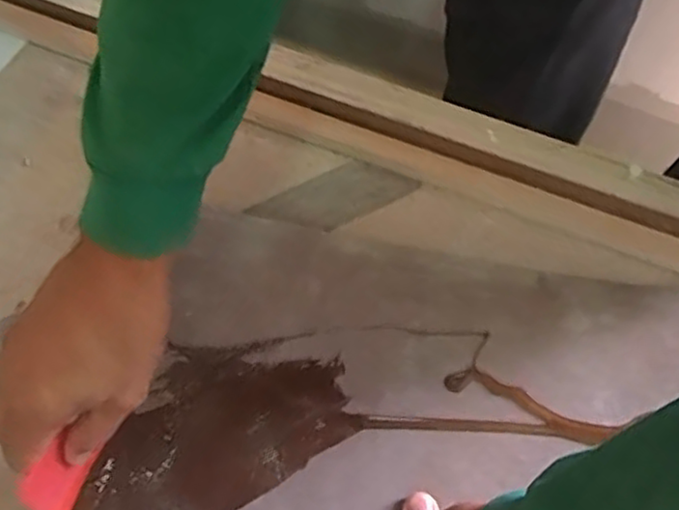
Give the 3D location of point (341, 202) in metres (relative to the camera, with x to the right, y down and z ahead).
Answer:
(0.002, -0.045, 0.598)

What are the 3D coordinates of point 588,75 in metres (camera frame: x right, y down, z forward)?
(0.243, -0.175, 0.701)

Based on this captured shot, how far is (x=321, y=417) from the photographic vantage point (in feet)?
1.639

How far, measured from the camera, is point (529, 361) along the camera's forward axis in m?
0.532

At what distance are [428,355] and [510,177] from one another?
18.0cm

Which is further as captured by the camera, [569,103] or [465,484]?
[569,103]

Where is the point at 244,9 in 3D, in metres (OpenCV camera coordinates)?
(-0.045, -0.117, 0.336)

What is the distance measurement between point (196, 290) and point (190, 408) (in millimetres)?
88

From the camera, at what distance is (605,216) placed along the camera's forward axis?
0.591 meters

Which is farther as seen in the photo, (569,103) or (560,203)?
(569,103)

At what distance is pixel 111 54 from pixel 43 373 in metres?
0.167

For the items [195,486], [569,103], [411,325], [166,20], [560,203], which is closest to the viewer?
[166,20]

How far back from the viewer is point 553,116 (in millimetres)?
707

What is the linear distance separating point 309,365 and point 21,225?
0.876 feet

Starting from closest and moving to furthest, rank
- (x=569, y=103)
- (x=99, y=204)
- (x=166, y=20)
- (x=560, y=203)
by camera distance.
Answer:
(x=166, y=20) < (x=99, y=204) < (x=560, y=203) < (x=569, y=103)

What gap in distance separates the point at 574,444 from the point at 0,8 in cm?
62.1

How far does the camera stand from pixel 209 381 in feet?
1.636

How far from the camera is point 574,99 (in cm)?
70.9

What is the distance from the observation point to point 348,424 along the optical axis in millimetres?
501

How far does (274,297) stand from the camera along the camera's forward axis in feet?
1.741

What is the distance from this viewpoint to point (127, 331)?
14.49 inches

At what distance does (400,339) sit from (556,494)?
23.7cm
